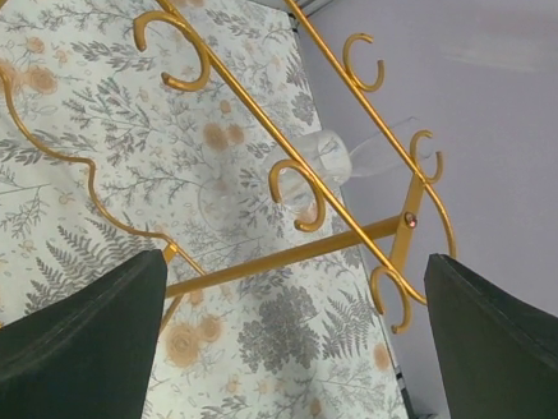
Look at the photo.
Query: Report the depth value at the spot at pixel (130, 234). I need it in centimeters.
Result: 56.9 centimeters
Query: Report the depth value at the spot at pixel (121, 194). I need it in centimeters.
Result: 57.6 centimeters
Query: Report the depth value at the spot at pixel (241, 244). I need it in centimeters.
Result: 68.2 centimeters
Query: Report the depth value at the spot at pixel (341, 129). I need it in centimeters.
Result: 91.3 centimeters
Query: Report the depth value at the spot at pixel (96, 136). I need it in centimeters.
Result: 57.5 centimeters
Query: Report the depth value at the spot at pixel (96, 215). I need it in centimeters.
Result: 54.8 centimeters
